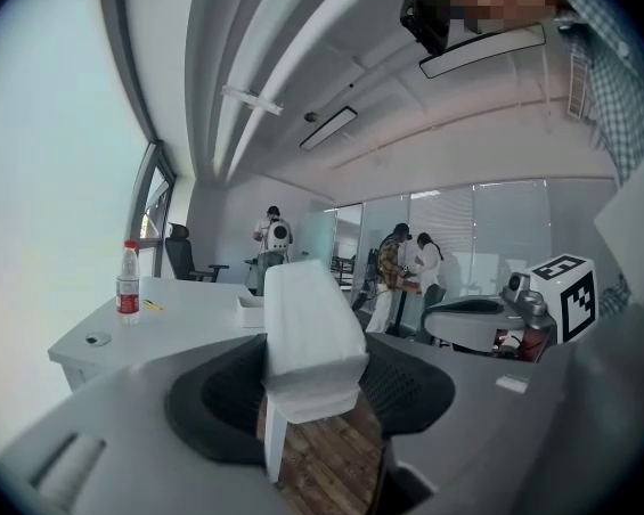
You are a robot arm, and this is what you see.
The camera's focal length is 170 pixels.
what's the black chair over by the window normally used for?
sitting at a desk
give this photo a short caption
a fisheye wrist-camera view of a bright office with desks and a few people working in the background.
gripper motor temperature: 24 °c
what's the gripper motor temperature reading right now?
24 °c
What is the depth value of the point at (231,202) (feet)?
About 10ft from the camera.
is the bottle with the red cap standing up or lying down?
it's standing upright on the table.
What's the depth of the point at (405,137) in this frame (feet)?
Around 9ft.
